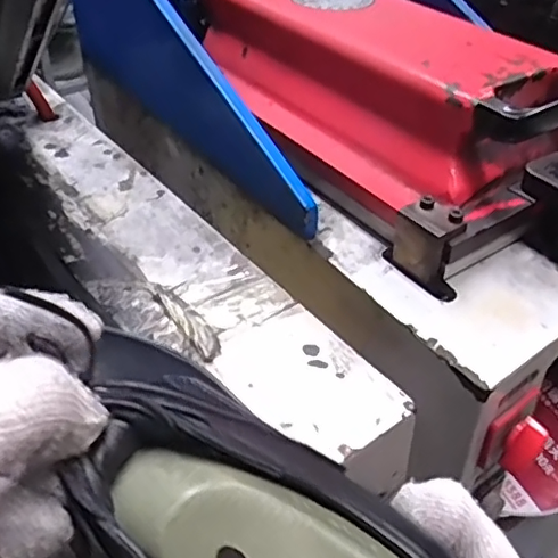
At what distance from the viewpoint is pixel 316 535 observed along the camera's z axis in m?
0.209

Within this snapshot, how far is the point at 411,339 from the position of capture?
0.492 meters

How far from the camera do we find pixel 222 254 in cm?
56.7

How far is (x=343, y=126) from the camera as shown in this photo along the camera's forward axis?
62.2 centimetres

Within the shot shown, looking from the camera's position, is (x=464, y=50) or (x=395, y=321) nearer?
(x=395, y=321)

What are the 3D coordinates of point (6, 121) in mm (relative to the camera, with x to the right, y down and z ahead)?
(-321, -187, 761)

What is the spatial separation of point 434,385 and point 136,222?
1.017ft

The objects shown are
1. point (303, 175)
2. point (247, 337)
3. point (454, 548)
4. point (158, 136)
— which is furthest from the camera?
point (158, 136)

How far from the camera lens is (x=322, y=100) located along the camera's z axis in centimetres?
64.5

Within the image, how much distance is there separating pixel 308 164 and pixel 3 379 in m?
0.475

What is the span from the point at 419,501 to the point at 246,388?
19.5cm

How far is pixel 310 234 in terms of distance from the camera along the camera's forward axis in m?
0.572

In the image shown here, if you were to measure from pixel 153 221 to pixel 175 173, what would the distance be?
176 mm

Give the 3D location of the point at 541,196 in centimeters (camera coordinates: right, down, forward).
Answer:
(23.1, -7.2, 53.9)

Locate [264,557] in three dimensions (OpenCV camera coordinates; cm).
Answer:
(-0.4, 8.6, 20.4)

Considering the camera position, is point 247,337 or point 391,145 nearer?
point 247,337

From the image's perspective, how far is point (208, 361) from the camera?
1.546 feet

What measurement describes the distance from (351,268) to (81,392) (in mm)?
361

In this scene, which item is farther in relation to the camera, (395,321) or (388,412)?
(395,321)

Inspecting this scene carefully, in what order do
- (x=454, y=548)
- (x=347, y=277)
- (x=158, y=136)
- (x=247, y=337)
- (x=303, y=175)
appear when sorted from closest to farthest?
(x=454, y=548) → (x=247, y=337) → (x=347, y=277) → (x=303, y=175) → (x=158, y=136)

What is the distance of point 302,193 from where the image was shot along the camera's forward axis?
56.4 centimetres

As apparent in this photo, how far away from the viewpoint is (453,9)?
31.42 inches

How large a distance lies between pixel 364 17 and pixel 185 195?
288 millimetres
